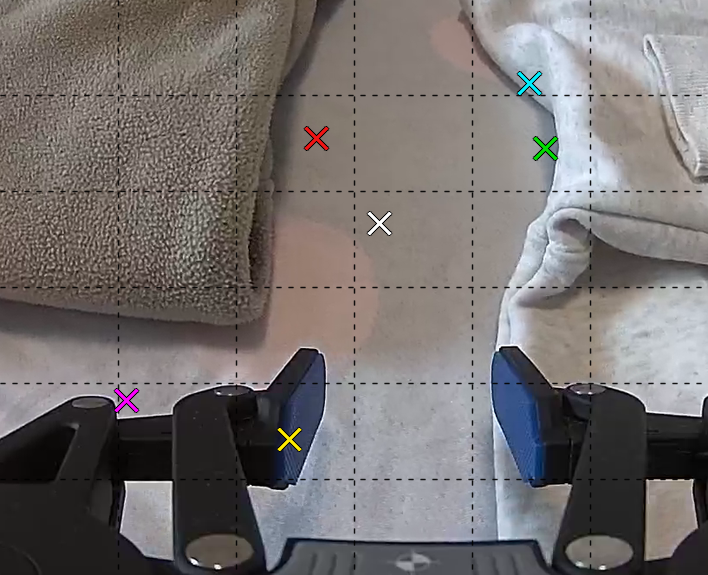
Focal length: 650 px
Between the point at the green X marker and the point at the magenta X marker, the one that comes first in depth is the point at the magenta X marker.
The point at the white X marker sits 0.242 m from the camera.
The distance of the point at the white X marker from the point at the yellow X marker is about 0.145 m.
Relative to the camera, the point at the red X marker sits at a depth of 0.272 m.
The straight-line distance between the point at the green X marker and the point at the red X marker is 0.098 m.
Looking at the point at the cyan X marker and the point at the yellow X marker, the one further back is the point at the cyan X marker.
